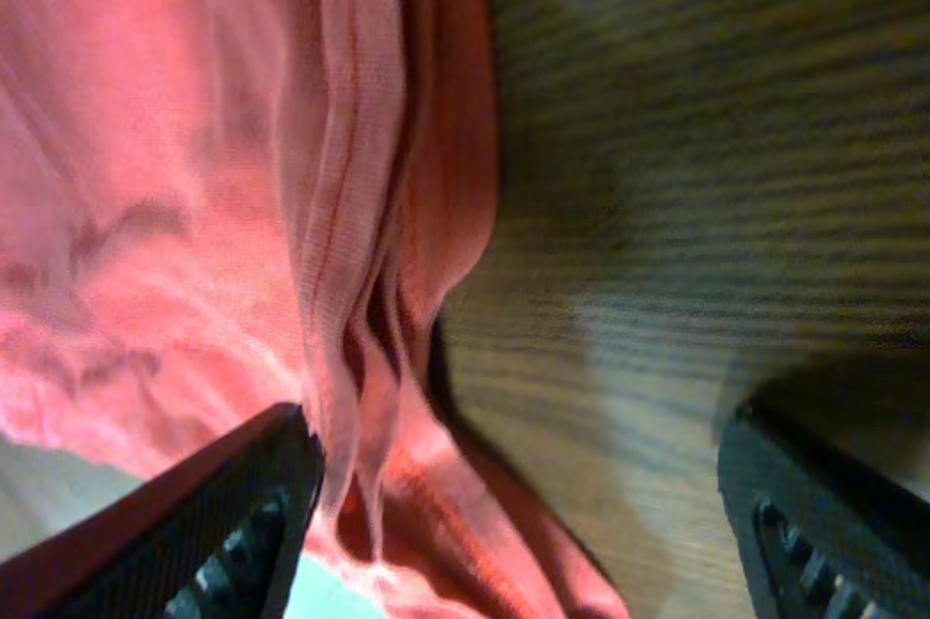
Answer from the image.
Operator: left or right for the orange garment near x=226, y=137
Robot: Left
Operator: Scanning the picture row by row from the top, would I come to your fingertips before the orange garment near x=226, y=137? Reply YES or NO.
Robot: NO
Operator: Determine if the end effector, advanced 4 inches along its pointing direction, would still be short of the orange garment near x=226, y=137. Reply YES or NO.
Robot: NO
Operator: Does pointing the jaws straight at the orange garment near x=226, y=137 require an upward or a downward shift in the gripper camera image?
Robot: Up
